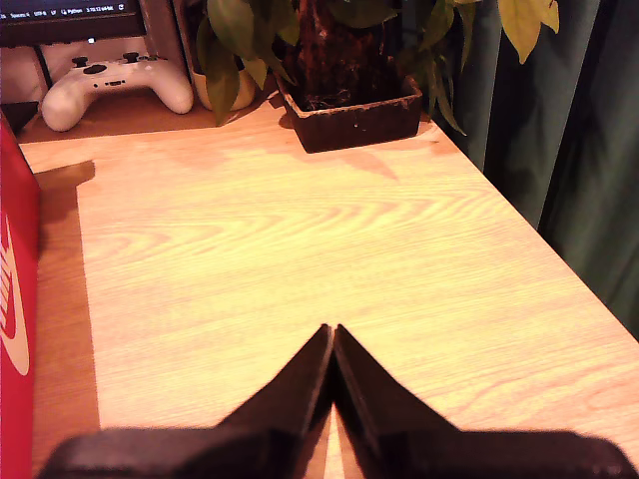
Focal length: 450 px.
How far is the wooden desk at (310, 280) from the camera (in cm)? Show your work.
Real size ≈ 35.8 cm
Edges: (39, 282), (579, 279)
Size in pixels = √((579 - 39)² + (282 - 279)²) = 540 px
Depth = focal length · real size / size in pixels = 450 · 35.8 / 540 = 29.8 cm
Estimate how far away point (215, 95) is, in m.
0.474
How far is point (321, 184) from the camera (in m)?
0.393
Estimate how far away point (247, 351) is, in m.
0.260
